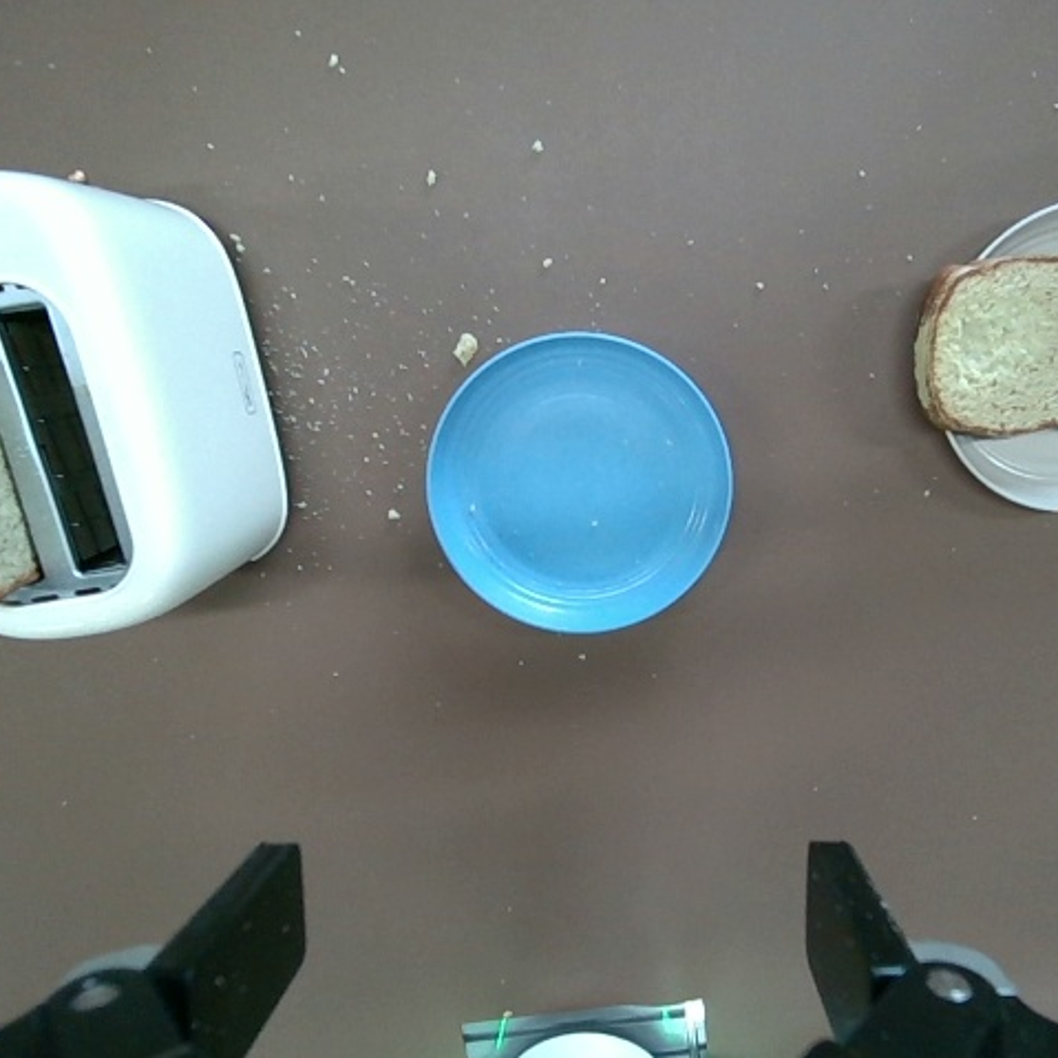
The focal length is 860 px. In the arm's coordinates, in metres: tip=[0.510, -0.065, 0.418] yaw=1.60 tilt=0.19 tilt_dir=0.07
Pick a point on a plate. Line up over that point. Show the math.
Plate: pixel (577, 456)
Spot straight below the gripper: (590, 460)
Offset right in the image ≈ -0.008 m
Offset up in the image ≈ 0.003 m
Image right, in the arm's axes = (cos(yaw), sin(yaw)) = (cos(1.60), sin(1.60)) = (-0.029, 1.000)
Image up, in the arm's axes = (-sin(yaw), cos(yaw)) = (-1.000, -0.029)
Move = offset right * image right + offset up * image up = -0.008 * (-0.029, 1.000) + 0.003 * (-1.000, -0.029) = (-0.003, -0.008) m
Goal = tip + move = (0.510, -0.065) + (-0.003, -0.008) = (0.507, -0.073) m
Length of the move = sqrt((-0.003)^2 + (-0.008)^2) = 0.009 m
Lined up before the move (within 0.02 m)? 0.009 < 0.02, so yes
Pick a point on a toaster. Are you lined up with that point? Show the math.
Toaster: pixel (91, 301)
Spot straight below the gripper: (590, 460)
Offset right in the image ≈ -0.224 m
Offset up in the image ≈ 0.110 m
Image right, in the arm's axes = (cos(yaw), sin(yaw)) = (cos(1.60), sin(1.60)) = (-0.029, 1.000)
Image up, in the arm's axes = (-sin(yaw), cos(yaw)) = (-1.000, -0.029)
Move = offset right * image right + offset up * image up = -0.224 * (-0.029, 1.000) + 0.110 * (-1.000, -0.029) = (-0.104, -0.227) m
Goal = tip + move = (0.510, -0.065) + (-0.104, -0.227) = (0.406, -0.292) m
Length of the move = sqrt((-0.104)^2 + (-0.227)^2) = 0.250 m
Lined up (within 0.02 m)? 0.250 >= 0.02, so no
